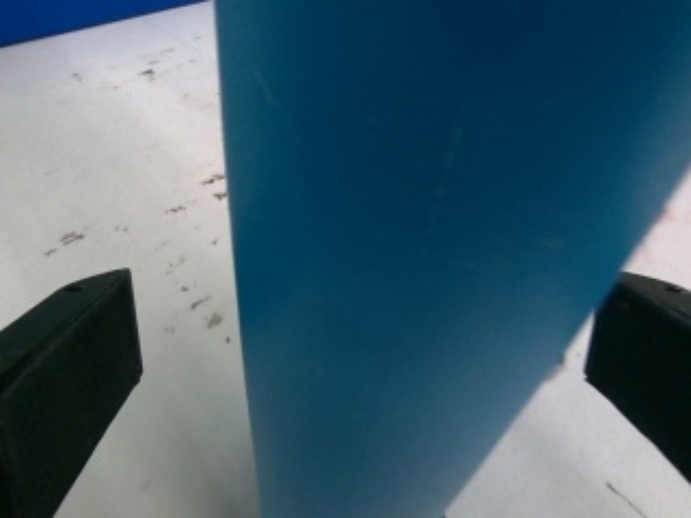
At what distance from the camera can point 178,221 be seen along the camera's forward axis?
0.650ft

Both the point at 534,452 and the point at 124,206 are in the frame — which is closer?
the point at 534,452

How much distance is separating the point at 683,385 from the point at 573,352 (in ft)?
0.340

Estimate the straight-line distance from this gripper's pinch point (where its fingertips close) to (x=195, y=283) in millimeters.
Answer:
87

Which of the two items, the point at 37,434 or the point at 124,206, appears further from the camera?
the point at 124,206

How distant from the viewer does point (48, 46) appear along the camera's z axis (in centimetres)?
29.6

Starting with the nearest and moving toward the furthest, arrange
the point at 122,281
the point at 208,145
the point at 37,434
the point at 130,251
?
1. the point at 37,434
2. the point at 122,281
3. the point at 130,251
4. the point at 208,145

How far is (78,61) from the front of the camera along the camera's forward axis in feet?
0.935

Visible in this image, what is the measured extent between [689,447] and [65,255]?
19.7 cm

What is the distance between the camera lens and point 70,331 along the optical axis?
2.67 inches

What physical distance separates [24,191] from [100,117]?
6.5cm

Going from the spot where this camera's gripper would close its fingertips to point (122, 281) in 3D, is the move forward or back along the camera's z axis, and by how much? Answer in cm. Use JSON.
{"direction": "back", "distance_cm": 2.8}

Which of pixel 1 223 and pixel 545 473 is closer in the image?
pixel 545 473

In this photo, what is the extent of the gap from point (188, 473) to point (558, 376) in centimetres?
12.4

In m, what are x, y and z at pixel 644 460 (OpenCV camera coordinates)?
(0.091, 0.061, 0.147)

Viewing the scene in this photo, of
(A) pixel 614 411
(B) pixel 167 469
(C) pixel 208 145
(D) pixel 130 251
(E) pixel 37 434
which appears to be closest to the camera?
(E) pixel 37 434

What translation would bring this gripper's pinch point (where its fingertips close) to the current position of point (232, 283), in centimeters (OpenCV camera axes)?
(-4.6, 0.3, 6.5)

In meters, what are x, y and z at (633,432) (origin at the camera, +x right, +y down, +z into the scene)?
(0.091, 0.055, 0.153)

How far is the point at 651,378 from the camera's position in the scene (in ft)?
0.261

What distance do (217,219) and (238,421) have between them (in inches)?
3.63

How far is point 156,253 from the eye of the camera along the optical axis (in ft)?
0.606

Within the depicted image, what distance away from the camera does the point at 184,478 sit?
130 mm

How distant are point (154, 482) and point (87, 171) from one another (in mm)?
152

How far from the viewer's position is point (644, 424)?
0.267ft

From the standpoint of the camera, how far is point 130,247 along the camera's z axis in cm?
18.6

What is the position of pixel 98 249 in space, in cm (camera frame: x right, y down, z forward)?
(-10.0, -0.4, 18.3)

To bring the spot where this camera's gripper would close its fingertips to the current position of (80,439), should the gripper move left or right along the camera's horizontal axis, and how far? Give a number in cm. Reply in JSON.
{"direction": "left", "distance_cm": 4.3}
